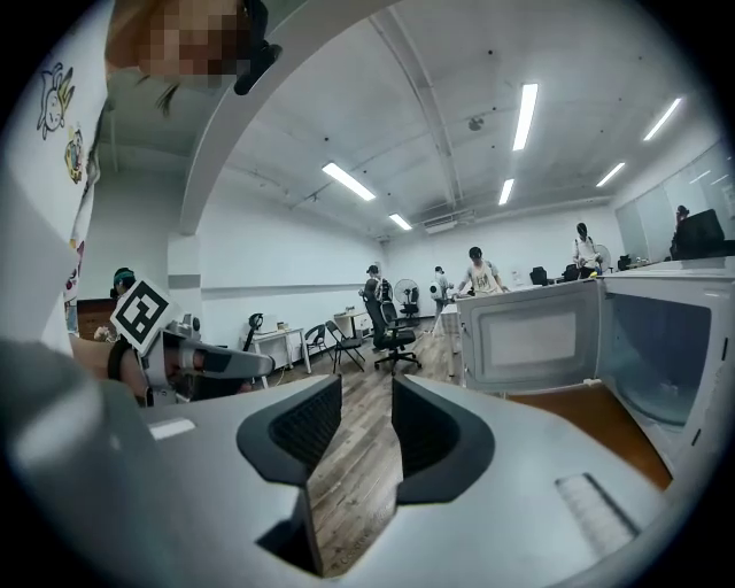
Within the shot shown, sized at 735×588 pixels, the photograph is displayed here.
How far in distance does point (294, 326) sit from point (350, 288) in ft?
5.92

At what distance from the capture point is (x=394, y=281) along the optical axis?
578.4 centimetres

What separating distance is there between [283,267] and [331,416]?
3.19 metres

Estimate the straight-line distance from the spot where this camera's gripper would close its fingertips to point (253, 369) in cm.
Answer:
13.4

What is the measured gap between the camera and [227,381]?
0.459 ft

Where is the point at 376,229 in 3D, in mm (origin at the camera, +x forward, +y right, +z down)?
(5229, 302, -1941)

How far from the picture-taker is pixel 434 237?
5.11m

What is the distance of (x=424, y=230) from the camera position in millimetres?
5290

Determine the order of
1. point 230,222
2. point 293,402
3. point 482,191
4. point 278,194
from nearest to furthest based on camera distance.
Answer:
point 293,402, point 230,222, point 278,194, point 482,191

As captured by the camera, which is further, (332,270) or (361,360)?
(332,270)

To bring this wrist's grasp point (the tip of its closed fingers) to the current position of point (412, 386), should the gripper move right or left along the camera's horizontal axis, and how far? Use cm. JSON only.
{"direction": "right", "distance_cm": 3.3}

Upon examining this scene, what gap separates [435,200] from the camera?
4.12m

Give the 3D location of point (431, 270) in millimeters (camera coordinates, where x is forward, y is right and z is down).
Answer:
(5186, 2016, -647)

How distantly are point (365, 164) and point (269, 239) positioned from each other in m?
2.15

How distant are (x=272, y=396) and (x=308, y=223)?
3.91 metres

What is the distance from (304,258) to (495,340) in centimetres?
341.9

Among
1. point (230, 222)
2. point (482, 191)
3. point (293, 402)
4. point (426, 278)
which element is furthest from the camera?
point (426, 278)

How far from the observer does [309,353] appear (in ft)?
10.31

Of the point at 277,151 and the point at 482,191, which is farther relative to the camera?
the point at 482,191

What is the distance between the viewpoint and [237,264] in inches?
87.84

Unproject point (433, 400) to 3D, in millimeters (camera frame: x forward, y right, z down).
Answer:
(71, 32, 52)

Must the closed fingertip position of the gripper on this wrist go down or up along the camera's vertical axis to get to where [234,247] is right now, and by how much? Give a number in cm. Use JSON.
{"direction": "up", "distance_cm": 71.6}

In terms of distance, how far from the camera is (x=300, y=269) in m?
3.18

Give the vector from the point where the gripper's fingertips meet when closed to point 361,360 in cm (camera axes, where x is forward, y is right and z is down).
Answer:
(275.0, -8.3, 112.9)

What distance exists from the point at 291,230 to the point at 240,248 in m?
1.08

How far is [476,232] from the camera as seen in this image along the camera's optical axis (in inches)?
175.89

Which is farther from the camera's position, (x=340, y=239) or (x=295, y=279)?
(x=340, y=239)
